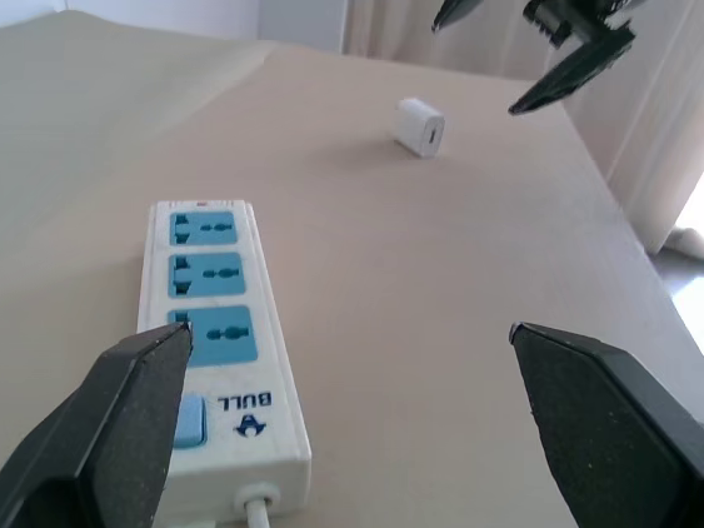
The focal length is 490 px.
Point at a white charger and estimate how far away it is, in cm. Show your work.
Position in the image: (420, 125)
Edges: (413, 153), (423, 101)
Size in the image = sqrt((423 - 413)^2 + (153 - 101)^2) = 53 px
Actual size ≈ 4.4 cm
Distance from the camera = focal length * actual size / size in the image = 490 * 4.4 / 53 = 40.7 cm
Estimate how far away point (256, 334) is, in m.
0.189
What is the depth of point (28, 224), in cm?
30.8
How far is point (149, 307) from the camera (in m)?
0.198
